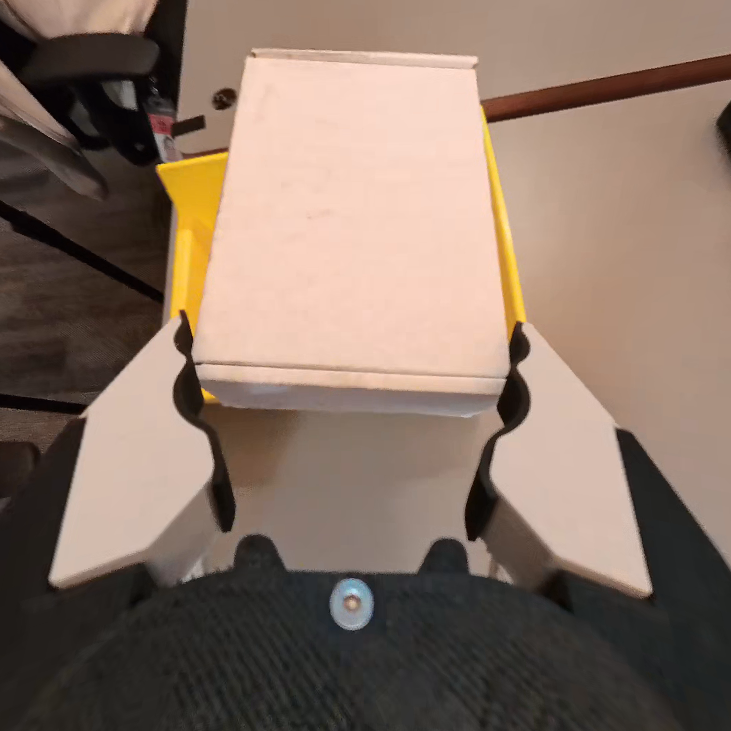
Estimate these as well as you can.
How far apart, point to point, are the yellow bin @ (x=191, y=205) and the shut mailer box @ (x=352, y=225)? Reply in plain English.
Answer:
Around 0.291 meters.
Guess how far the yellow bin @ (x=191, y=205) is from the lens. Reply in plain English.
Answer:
Somewhere near 0.355 meters.
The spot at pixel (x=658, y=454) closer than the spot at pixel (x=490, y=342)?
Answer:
no
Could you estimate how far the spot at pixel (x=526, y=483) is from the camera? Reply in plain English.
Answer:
Estimated at 0.073 meters.
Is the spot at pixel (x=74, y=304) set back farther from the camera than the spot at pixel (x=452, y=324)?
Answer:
yes
